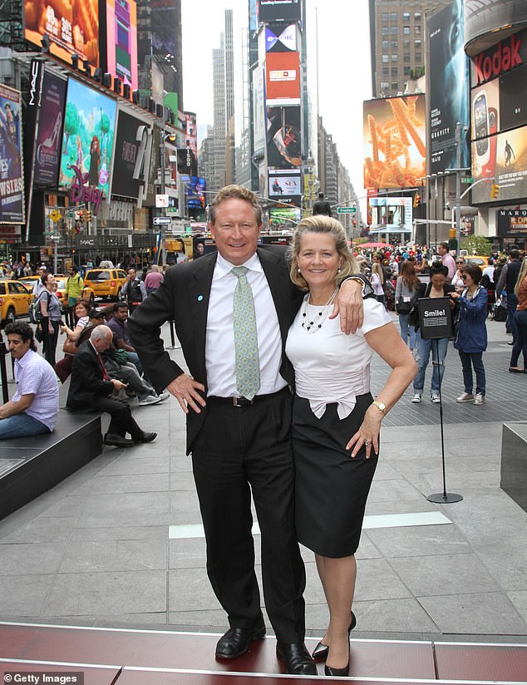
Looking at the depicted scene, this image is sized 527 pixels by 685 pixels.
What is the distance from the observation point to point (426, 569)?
471cm

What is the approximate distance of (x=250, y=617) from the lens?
11.6 feet

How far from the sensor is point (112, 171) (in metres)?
73.7

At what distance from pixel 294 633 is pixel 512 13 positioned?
6595 centimetres

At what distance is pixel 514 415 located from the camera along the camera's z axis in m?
9.45

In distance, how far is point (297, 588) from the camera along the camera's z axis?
3.44 m

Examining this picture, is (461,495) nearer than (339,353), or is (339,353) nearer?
(339,353)

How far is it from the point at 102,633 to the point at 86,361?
16.6 feet

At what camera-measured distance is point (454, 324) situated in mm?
9797

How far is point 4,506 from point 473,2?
6748 cm

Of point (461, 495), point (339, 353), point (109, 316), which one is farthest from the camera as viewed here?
point (109, 316)

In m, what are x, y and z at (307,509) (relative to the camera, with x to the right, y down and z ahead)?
(0.19, 0.74, 3.28)

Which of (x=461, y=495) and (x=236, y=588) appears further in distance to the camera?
(x=461, y=495)

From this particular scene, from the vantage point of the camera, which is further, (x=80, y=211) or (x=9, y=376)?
(x=80, y=211)

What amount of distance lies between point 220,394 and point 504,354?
12.3 metres

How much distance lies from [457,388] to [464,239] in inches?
1586

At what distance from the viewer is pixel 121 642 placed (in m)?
3.64

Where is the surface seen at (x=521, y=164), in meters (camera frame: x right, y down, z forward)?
(20.75, -14.33, 59.69)

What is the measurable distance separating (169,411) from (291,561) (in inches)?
291

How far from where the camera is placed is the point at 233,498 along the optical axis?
346cm

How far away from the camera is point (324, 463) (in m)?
3.21

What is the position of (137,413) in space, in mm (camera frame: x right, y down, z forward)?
(-1798, 1015, 10602)

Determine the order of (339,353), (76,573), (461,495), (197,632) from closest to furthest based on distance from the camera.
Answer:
(339,353)
(197,632)
(76,573)
(461,495)
